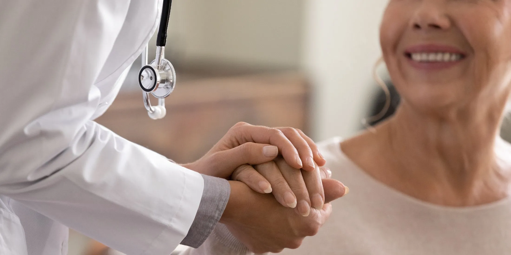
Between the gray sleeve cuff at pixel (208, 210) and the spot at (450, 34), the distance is 54.8 centimetres.
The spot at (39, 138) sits 89.3 centimetres from the camera.
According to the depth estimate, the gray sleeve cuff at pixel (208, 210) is 99.2 centimetres from the camera.
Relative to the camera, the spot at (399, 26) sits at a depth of 133.7 centimetres.
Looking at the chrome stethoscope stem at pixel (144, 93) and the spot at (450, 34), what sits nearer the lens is the chrome stethoscope stem at pixel (144, 93).
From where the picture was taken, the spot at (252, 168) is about 106.8 centimetres away.
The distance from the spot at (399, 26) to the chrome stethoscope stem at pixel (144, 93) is 49.0 centimetres.
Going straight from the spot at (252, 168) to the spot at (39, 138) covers 29.8 centimetres.
